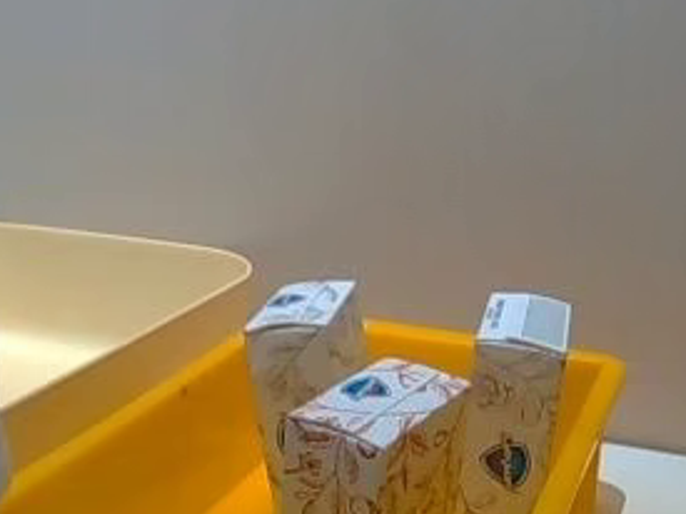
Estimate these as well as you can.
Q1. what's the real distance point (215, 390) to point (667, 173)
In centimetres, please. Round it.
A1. About 24cm

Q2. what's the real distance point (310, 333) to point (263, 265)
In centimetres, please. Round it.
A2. About 21cm

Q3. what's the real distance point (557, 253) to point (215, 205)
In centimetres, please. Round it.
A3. About 20cm

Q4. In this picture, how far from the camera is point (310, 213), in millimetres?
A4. About 560mm

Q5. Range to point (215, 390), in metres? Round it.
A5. About 0.43m

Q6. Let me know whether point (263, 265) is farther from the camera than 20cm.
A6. Yep

